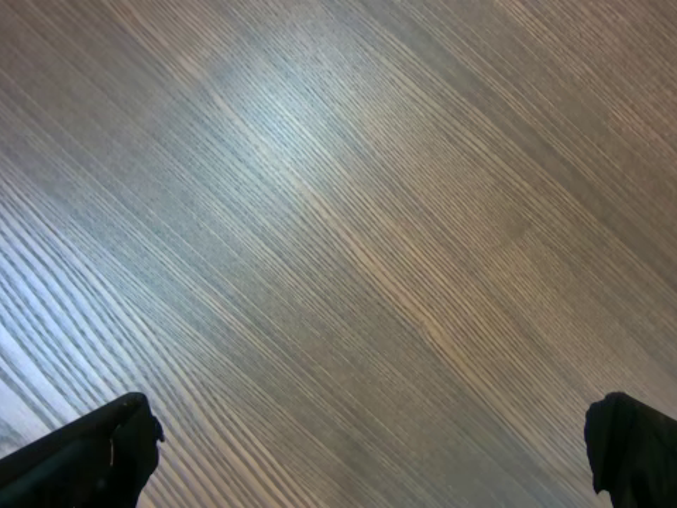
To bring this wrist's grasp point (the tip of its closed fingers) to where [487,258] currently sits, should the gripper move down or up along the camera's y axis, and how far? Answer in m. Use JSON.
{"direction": "up", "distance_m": 0.031}

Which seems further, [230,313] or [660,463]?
[230,313]

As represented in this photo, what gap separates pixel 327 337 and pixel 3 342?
20.7 cm

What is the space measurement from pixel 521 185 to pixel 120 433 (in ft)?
0.871

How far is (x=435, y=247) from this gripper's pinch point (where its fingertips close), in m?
0.206

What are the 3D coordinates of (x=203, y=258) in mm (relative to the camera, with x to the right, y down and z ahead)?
(-85, 3, 300)

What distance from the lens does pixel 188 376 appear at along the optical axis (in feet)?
0.984

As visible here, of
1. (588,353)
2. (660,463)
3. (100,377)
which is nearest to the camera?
(660,463)

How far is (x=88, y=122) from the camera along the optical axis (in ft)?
1.008

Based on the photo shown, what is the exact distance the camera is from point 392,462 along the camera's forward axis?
29.0 centimetres

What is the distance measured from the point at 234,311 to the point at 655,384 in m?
0.276

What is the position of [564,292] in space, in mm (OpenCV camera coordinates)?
(146, 25, 283)

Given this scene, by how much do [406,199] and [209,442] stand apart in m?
0.200

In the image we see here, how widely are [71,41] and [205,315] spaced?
0.644ft

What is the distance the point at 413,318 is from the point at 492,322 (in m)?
0.051

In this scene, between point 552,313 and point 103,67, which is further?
point 103,67

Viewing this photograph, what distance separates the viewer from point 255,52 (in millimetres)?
300

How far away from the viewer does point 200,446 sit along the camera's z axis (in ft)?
0.981

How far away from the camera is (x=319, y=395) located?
0.963 feet

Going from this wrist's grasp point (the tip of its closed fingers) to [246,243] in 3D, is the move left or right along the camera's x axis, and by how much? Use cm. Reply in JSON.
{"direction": "left", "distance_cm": 6.6}

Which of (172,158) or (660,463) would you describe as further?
(172,158)

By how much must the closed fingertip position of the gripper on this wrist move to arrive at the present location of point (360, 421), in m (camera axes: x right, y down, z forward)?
(0.007, 0.073, 0.197)

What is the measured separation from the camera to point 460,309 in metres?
0.288

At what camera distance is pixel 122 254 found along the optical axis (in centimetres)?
30.4

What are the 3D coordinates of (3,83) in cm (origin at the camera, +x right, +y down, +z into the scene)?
(-21.3, -10.9, 31.1)

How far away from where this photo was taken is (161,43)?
0.305 m

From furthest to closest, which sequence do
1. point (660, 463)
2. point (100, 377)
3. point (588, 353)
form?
point (100, 377) > point (588, 353) > point (660, 463)
